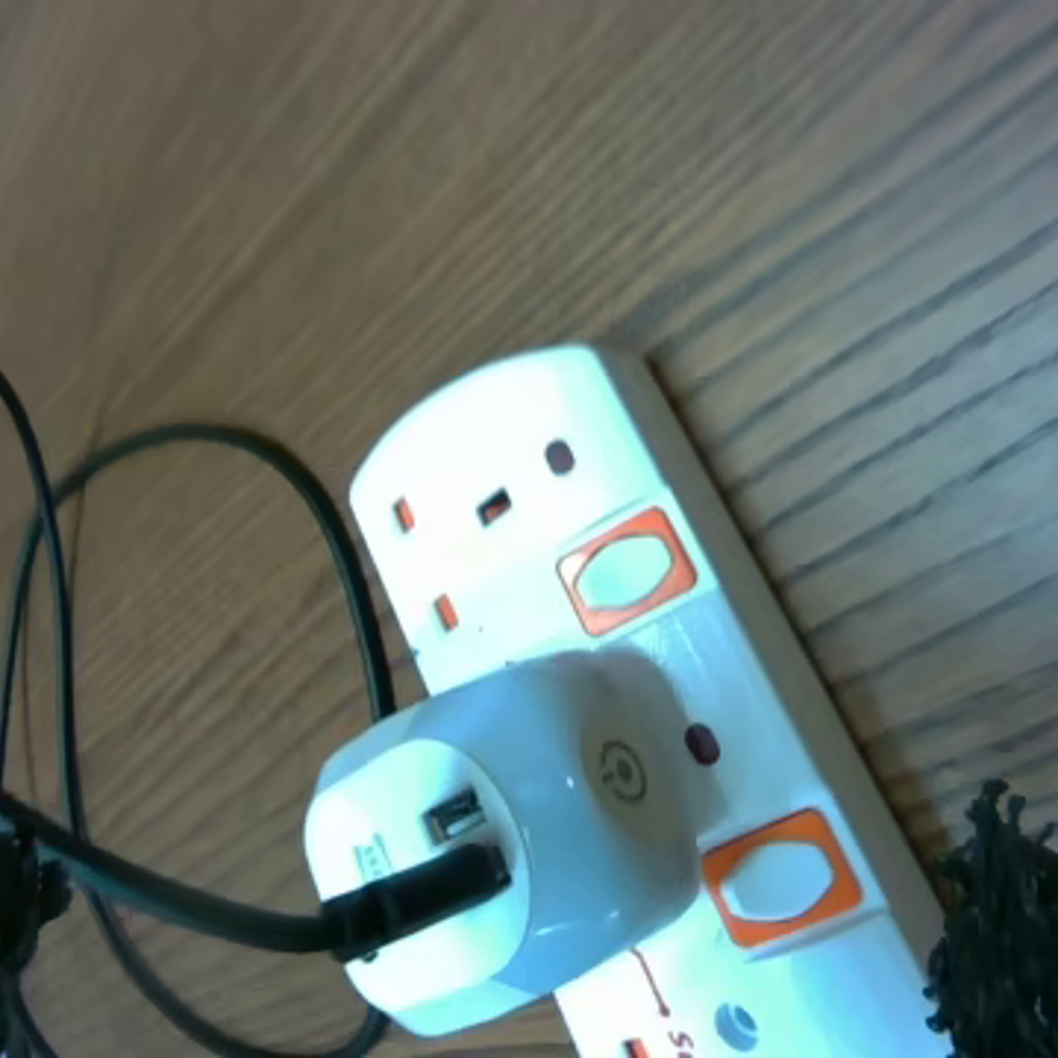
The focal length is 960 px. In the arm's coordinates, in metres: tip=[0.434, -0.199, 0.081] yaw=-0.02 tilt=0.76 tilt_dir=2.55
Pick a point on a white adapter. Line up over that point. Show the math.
White adapter: pixel (518, 762)
Going straight down, the gripper lands at: (787, 727)
Error right in the picture: about -0.024 m
Error up in the picture: about -0.001 m
Picture right, in the arm's axes = (cos(yaw), sin(yaw)) = (cos(-0.02), sin(-0.02)) = (1.000, -0.020)
Picture up, in the arm's axes = (-sin(yaw), cos(yaw)) = (0.020, 1.000)
Move = error right * picture right + error up * picture up = -0.024 * (1.000, -0.020) + (-0.001) * (0.020, 1.000) = (-0.024, -0.001) m
Target = tip + move = (0.434, -0.199) + (-0.024, -0.001) = (0.410, -0.200) m
Distance to move = sqrt((-0.024)^2 + (-0.001)^2) = 0.024 m
Lined up to begin with (within 0.02 m)? 0.024 >= 0.02, so no
